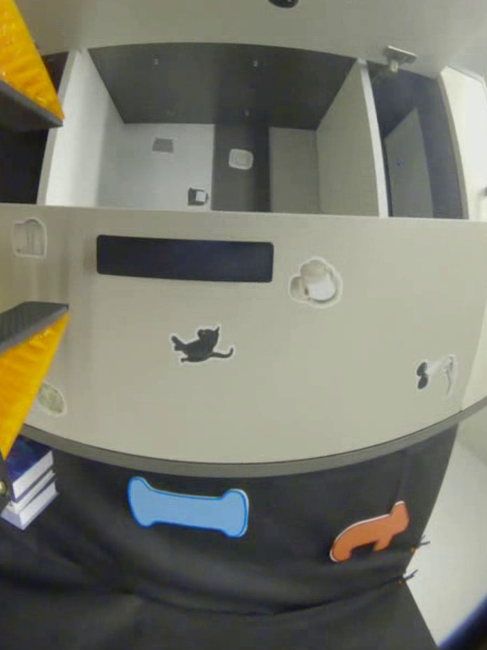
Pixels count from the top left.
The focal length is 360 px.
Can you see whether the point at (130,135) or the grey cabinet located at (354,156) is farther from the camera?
the point at (130,135)
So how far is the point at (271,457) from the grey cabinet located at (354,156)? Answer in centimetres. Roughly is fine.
~40 cm
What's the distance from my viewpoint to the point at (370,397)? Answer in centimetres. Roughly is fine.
~34 cm
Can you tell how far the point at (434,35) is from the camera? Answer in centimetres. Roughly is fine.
~25 cm
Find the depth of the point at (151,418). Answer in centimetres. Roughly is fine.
~32 cm
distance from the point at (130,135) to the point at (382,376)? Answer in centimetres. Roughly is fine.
~63 cm
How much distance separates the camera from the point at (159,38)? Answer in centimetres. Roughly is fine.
~30 cm
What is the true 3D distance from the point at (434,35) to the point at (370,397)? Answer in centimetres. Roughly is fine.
~43 cm
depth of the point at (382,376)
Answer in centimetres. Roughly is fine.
~34 cm
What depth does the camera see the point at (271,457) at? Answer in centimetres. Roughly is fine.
~35 cm
